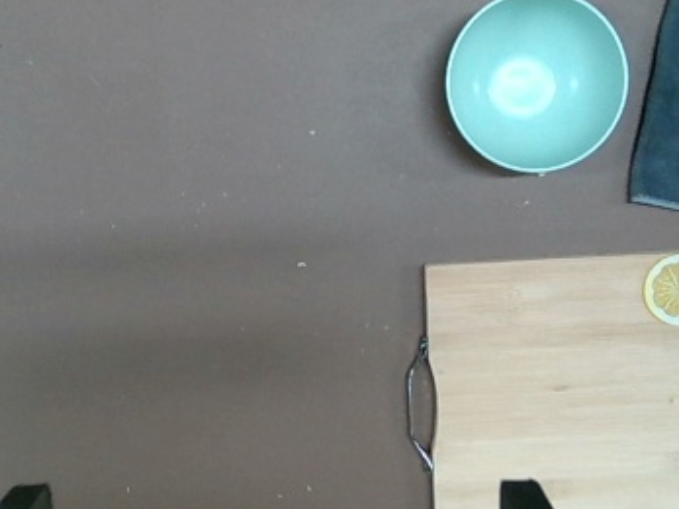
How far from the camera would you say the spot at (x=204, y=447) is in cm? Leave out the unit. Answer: 64.8
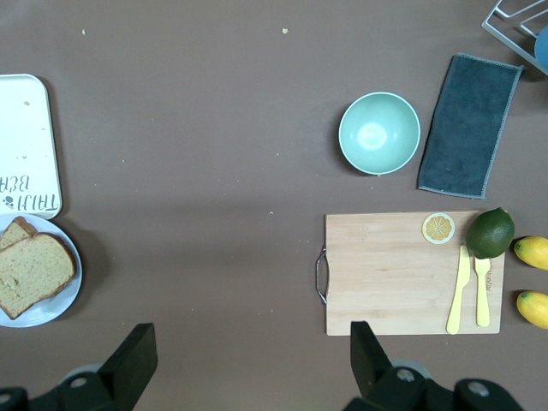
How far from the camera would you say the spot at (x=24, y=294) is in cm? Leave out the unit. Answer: 57.9
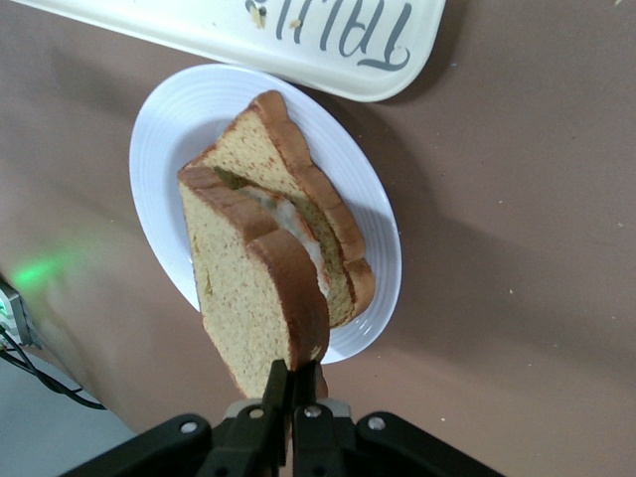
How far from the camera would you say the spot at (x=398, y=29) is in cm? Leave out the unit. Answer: 18.6
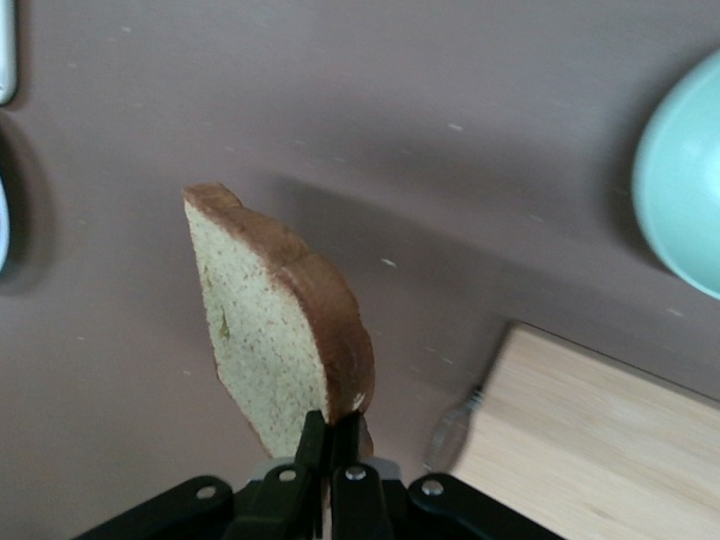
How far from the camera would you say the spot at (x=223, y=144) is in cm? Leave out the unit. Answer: 37.4
